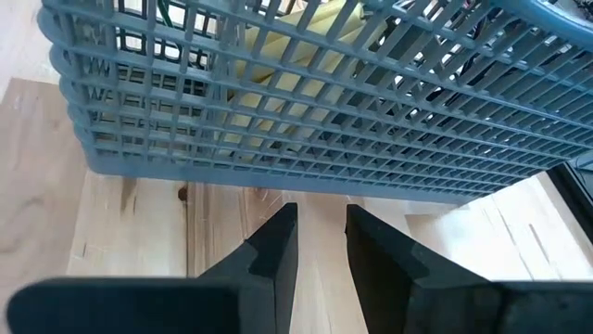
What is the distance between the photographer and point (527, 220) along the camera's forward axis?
1.030ft

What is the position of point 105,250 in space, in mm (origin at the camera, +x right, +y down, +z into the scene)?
(-93, 41, 146)

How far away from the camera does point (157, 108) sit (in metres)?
0.13

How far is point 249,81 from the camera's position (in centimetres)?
11.9

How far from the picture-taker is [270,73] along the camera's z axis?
122 millimetres

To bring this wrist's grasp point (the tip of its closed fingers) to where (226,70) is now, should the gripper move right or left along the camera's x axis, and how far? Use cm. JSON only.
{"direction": "left", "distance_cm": 3.6}

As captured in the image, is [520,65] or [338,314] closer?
[520,65]

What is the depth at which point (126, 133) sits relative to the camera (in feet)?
0.45

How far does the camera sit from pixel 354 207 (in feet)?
0.34

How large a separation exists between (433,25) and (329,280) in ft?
0.49

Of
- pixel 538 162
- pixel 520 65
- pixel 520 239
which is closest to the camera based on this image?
pixel 520 65

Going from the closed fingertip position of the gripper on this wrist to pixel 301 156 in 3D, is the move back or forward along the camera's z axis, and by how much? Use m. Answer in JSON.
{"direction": "forward", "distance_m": 0.061}

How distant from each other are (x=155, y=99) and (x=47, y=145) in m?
0.09

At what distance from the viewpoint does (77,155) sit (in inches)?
6.39

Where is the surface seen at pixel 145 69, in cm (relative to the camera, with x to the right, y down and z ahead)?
(-5.4, -3.5, 10.7)

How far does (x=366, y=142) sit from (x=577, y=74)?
102 millimetres

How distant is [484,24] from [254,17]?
0.08m

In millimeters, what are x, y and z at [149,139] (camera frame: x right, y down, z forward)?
(-70, -13, 143)

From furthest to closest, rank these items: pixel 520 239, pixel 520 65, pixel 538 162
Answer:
pixel 520 239, pixel 538 162, pixel 520 65

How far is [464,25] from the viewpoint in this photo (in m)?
0.11

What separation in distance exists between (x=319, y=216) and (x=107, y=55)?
0.499 ft

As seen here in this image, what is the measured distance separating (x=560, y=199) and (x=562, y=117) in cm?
27.7

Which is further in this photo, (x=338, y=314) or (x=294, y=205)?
(x=338, y=314)

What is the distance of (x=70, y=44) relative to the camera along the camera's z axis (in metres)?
0.09

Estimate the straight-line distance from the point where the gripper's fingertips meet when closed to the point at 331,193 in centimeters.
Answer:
11.2

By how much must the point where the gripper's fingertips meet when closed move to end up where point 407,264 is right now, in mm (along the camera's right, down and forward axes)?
(13, 3, -45)

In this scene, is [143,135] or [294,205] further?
[143,135]
